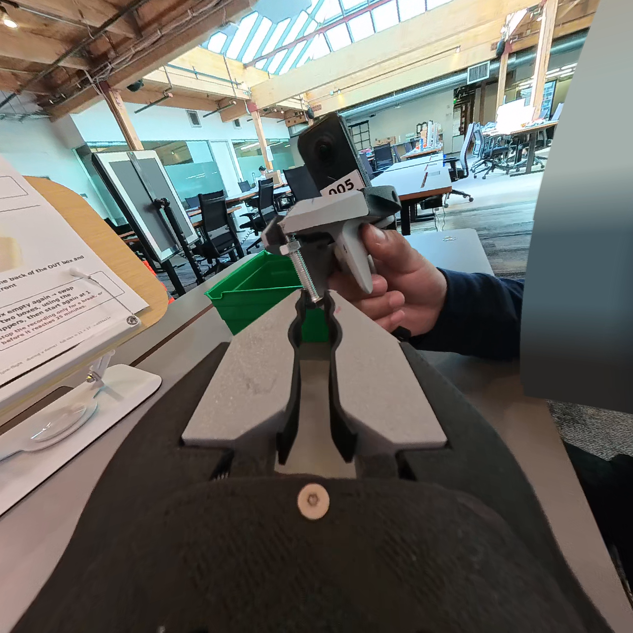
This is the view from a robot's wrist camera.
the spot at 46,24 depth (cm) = 347.2
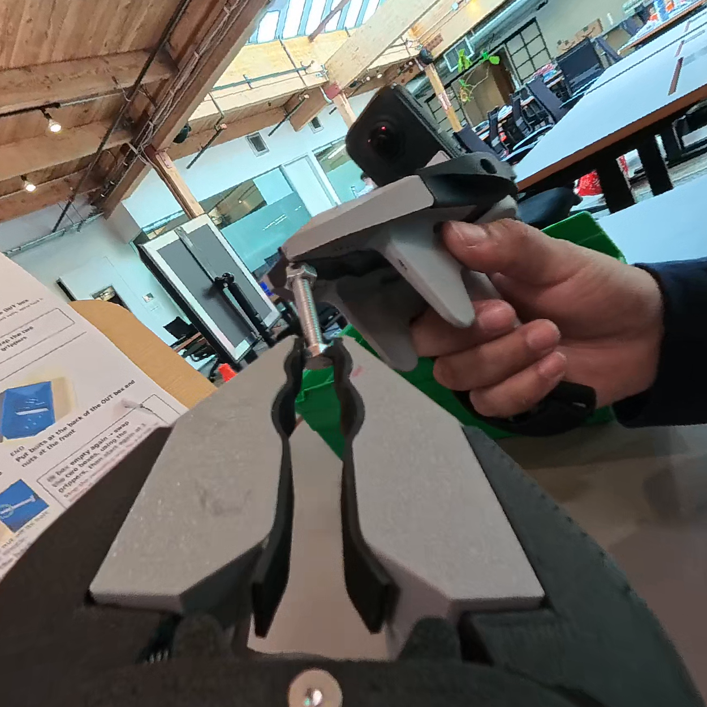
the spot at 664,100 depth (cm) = 155.5
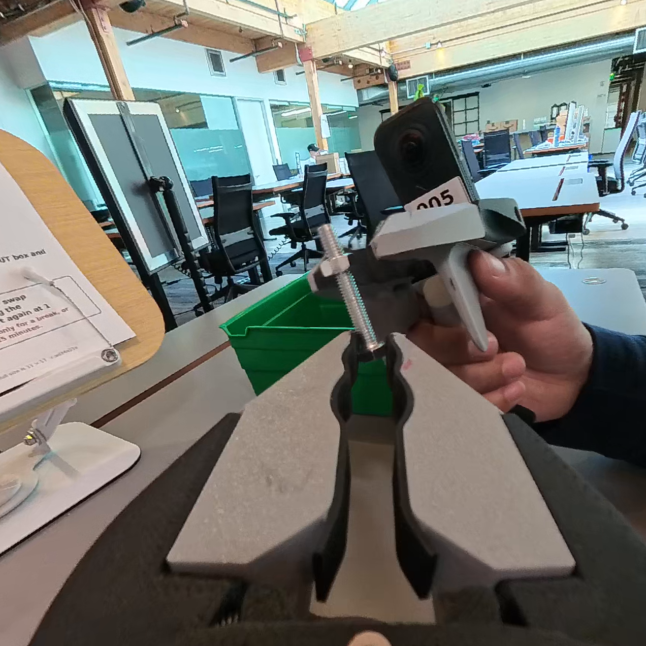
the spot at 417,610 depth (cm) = 21.2
